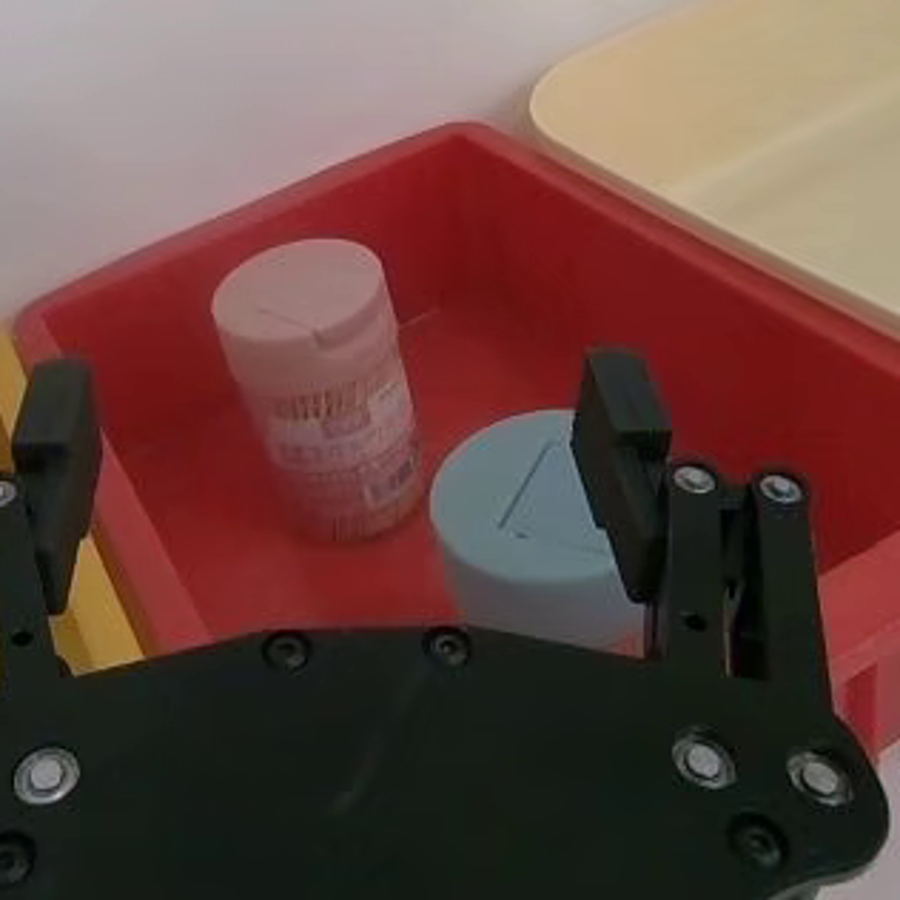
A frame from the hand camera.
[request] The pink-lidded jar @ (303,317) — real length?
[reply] Around 9.0 centimetres long.
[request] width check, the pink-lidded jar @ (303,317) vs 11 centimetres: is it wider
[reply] No
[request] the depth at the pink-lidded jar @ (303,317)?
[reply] The pink-lidded jar @ (303,317) sits about 30.8 centimetres away.
